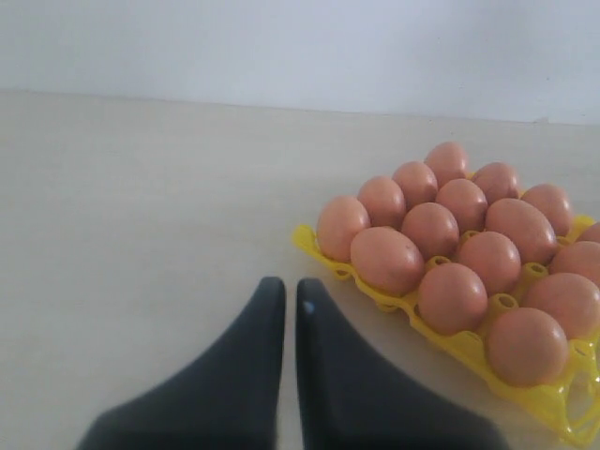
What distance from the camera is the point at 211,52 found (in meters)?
0.430

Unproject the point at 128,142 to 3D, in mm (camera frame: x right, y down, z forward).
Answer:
(-139, -51, 380)

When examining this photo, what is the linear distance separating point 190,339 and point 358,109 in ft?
1.026

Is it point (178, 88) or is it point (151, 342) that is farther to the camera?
point (178, 88)

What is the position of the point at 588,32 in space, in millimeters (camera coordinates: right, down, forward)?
(264, -157, 424)

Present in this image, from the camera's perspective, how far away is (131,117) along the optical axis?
419 mm

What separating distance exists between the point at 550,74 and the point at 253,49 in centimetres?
28.4

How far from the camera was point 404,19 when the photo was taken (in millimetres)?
415

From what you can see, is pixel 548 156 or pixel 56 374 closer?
pixel 56 374

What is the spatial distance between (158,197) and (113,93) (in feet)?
0.630

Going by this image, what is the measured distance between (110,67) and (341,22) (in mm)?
220

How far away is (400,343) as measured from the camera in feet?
0.741

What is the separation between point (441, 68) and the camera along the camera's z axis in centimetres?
44.1

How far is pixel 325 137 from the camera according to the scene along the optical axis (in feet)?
1.339

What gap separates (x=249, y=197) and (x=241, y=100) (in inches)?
6.64

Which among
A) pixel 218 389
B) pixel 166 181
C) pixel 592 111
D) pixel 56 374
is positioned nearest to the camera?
pixel 218 389

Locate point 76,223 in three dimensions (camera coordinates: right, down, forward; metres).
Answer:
(-0.136, 0.012, 0.286)

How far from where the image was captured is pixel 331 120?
0.440 metres

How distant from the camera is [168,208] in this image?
0.304m

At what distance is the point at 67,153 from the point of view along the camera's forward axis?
1.176ft

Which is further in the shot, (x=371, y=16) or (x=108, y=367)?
(x=371, y=16)

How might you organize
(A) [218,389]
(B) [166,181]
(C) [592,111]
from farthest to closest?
(C) [592,111] → (B) [166,181] → (A) [218,389]

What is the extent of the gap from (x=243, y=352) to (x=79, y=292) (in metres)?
0.193
